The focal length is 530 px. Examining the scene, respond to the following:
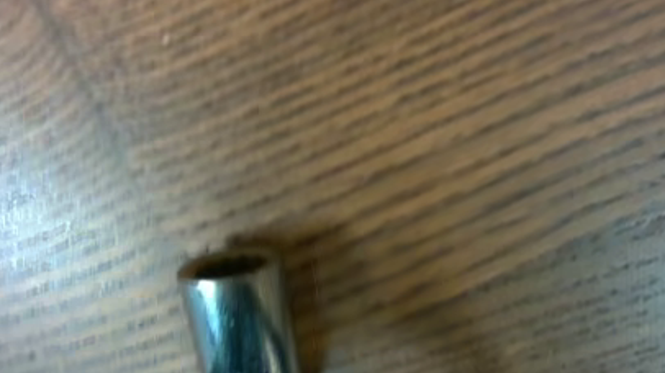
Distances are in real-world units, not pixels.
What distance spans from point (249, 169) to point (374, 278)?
0.028 metres

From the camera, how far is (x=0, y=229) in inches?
3.81

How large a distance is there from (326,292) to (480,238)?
28 mm

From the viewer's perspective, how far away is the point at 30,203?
9.5cm

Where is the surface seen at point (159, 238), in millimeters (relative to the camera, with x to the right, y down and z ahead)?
(-30, 9, 94)

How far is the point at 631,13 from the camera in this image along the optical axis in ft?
0.262

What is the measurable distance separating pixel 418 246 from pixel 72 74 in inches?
2.52

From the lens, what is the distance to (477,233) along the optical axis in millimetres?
88

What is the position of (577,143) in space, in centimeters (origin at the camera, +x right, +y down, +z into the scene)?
(3.9, -0.7, 8.4)

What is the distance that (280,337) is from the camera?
8.2 cm

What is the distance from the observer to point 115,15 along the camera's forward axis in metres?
0.088

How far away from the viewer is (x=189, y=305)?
8.0 cm

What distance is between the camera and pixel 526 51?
3.26 inches

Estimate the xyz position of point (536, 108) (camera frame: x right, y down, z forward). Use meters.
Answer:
(0.033, -0.012, 0.084)

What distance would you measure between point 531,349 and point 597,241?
0.022 meters

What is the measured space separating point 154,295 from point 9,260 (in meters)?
0.027

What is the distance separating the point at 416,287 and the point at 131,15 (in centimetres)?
6.5

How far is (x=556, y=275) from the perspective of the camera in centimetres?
8.8
